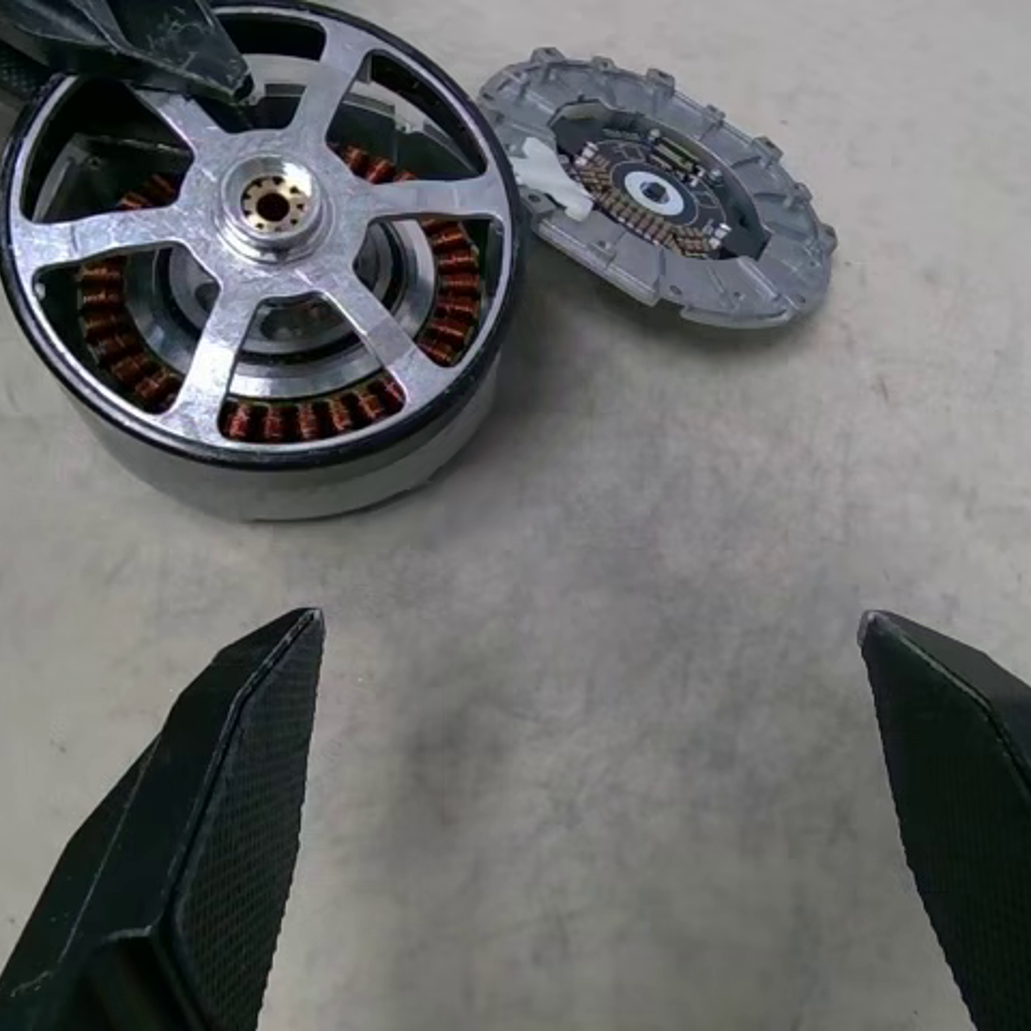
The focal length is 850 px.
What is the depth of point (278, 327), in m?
0.145
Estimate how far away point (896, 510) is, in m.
0.183
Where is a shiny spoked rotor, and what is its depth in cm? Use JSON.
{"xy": [267, 284], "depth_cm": 13.8}
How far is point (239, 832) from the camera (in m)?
0.072
